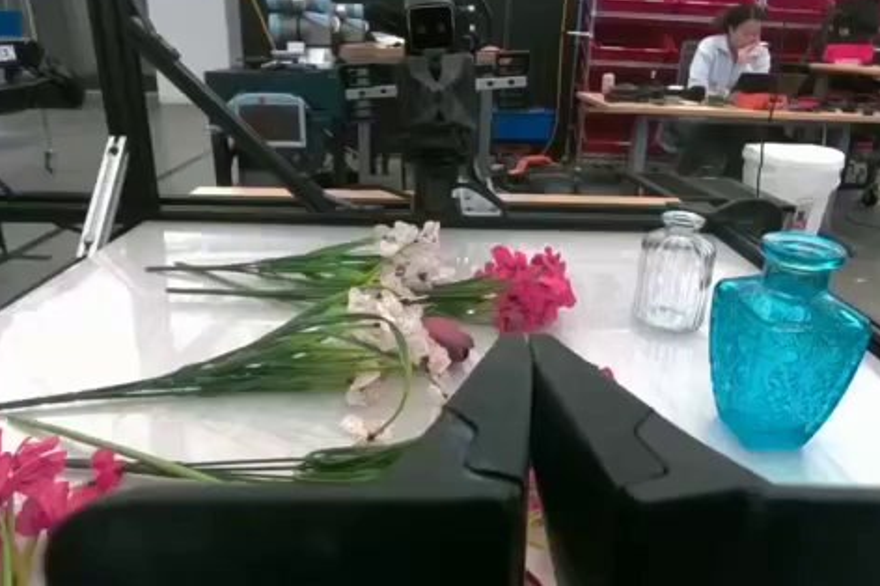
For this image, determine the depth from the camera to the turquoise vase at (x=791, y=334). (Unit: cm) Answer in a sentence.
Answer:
The distance between the lens and the turquoise vase at (x=791, y=334) is 33.3 centimetres.
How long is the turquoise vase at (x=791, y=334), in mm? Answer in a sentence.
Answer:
At its longest, the turquoise vase at (x=791, y=334) measures roughly 130 millimetres.
